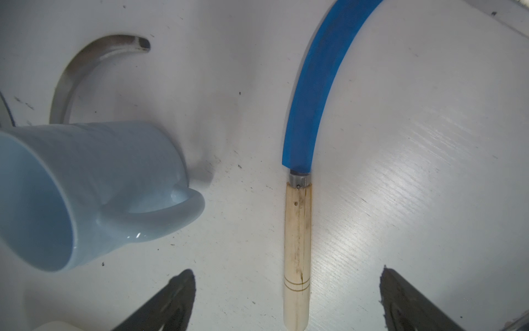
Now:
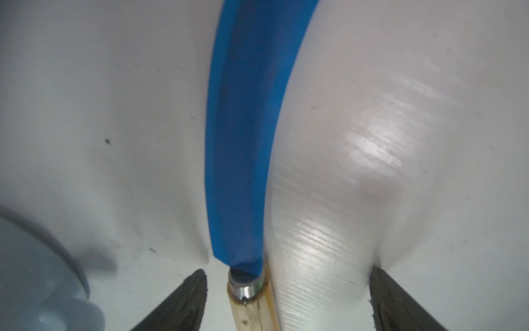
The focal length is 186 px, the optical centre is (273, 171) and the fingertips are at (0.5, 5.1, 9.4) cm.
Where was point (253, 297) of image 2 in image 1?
[303, 187]
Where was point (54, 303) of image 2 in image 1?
[180, 188]
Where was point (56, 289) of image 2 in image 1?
[178, 181]
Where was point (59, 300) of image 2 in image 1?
[182, 187]
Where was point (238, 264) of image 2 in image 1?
[296, 167]
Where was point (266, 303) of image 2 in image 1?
[307, 197]
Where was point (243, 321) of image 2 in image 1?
[294, 202]
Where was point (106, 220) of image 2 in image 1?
[218, 143]
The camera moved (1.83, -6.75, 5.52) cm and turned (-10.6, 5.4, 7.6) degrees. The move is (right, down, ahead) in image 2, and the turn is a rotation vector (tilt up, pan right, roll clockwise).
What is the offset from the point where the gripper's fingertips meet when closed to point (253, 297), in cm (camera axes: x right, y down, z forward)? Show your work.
In image 1: (303, 187)
Lens distortion: small
Without the rotation = (303, 187) rotated by (10.6, -5.4, -7.6) degrees = (285, 150)
Parallax in y = 150 − 297 = -147 px
Pixels from centre = 150 − 171 = -21 px
Depth = (focal length × move down − pixels from centre × move ahead) / parallax = (186 × (-6.75) − (-21) × 5.52) / (-147) = (-1255.5 − (-115.92)) / (-147) = -1139.58 / (-147) = 7.8 cm
Right of the camera ≈ -0.9 cm
Down from the camera ≈ 4.9 cm
From the fingertips = (right, down, depth) − fingertips = (-0.9, 4.9, 7.8) − (0.5, 5.1, 9.4) = (-1.4, -0.2, -1.6) cm
Is that point where the fingertips would close? yes
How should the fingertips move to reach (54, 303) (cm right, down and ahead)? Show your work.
In image 1: (180, 188)
Lens distortion: small
Without the rotation = (180, 188) rotated by (10.6, -5.4, -7.6) degrees = (159, 168)
Parallax in y = 168 − 303 = -135 px
Pixels from centre = 168 − 171 = -3 px
Depth = (focal length × move down − pixels from centre × move ahead) / parallax = (186 × (-6.75) − (-3) × 5.52) / (-135) = (-1255.5 − (-16.56)) / (-135) = -1238.94 / (-135) = 9.2 cm
Right of the camera ≈ -10.9 cm
Down from the camera ≈ 6.1 cm
From the fingertips = (right, down, depth) − fingertips = (-10.9, 6.1, 9.2) − (0.5, 5.1, 9.4) = (-11.4, 1.0, -0.2) cm
Is that point where the fingertips would close? no
